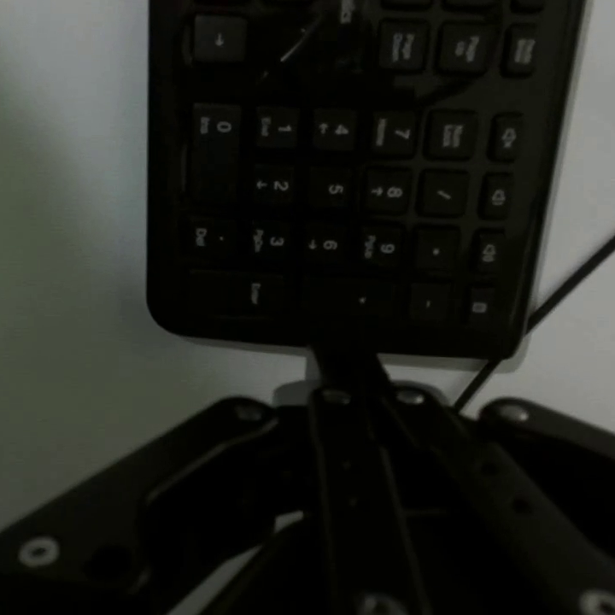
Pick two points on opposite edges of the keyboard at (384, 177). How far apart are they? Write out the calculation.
Real span ≈ 13.5 cm
Endpoints: (149, 175), (552, 179)
Span in the image = √((552 - 149)² + (179 - 175)²) = 403 px
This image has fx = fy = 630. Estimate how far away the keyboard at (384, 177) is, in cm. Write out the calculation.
Depth = focal length × real span / span in the image = 630 × 13.5 / 403 = 21.1 cm
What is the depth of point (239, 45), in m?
0.201
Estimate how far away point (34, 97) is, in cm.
22.2
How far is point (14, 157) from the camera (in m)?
0.228
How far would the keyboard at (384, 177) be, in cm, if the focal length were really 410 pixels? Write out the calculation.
Depth = focal length × real span / span in the image = 410 × 13.5 / 403 = 13.7 cm
